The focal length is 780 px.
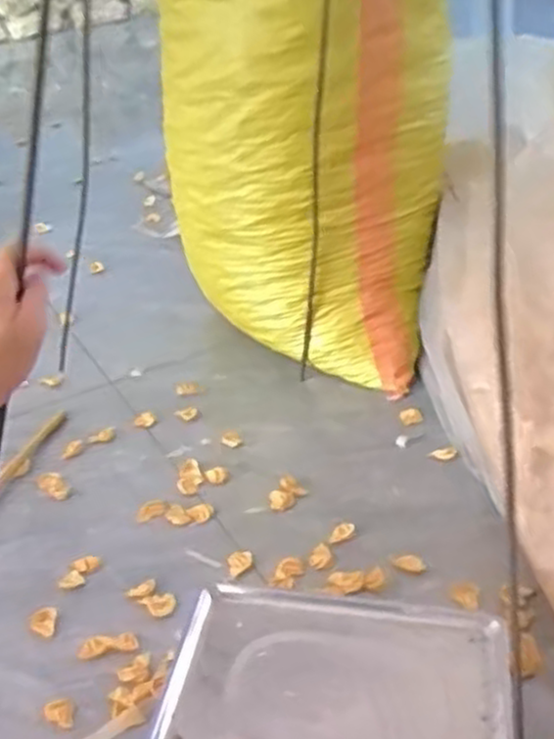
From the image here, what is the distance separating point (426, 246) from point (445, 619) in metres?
0.767

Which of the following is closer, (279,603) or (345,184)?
(279,603)

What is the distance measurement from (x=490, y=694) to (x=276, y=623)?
0.233 m

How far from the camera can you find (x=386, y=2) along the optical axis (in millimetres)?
1147

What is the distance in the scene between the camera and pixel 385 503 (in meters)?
1.169

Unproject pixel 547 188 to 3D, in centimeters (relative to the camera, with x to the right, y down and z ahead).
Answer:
(40.9, -27.2, 124.1)

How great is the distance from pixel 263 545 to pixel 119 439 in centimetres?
37.0

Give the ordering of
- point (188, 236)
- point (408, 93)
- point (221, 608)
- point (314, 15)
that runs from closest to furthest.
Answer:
point (221, 608) < point (314, 15) < point (408, 93) < point (188, 236)

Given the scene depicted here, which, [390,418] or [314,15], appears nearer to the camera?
[314,15]

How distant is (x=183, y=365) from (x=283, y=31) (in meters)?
0.617

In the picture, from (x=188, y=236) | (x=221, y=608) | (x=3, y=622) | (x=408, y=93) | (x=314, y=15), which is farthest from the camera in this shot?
(x=188, y=236)

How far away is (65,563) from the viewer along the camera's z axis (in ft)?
3.594

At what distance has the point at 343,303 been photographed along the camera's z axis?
1.357 m

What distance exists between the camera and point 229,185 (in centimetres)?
128.5

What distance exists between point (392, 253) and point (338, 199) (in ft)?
0.539

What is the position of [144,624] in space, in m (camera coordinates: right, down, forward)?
(-0.173, 0.333, 0.986)

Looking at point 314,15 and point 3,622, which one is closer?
point 3,622

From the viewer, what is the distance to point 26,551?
1.125 metres

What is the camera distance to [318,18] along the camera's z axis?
44.06 inches

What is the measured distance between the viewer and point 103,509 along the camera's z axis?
118.9cm

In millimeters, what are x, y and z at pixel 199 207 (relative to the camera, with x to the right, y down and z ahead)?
(-135, -275, 1351)

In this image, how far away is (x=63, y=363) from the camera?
149.8 cm

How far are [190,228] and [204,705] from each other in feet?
2.870
